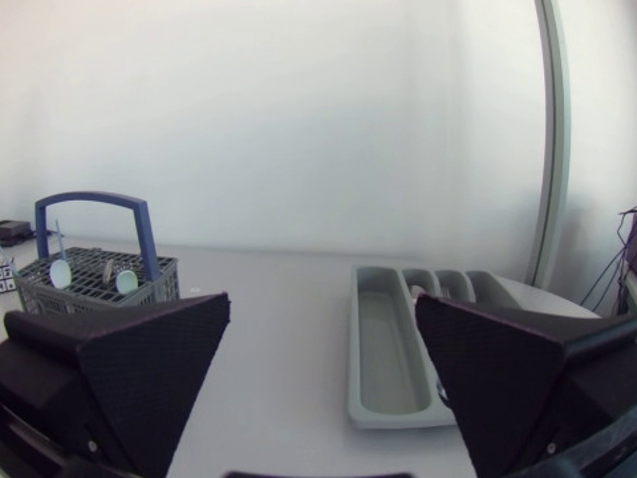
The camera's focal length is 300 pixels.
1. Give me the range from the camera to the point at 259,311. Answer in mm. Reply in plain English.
The z-distance from the camera to the point at 259,311 is 494 millimetres.
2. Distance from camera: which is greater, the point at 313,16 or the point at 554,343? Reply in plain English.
As for the point at 313,16 and the point at 554,343, the farther away is the point at 313,16.
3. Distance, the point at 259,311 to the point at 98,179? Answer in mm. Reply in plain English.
The straight-line distance between the point at 259,311 and the point at 98,179 is 748 millimetres.
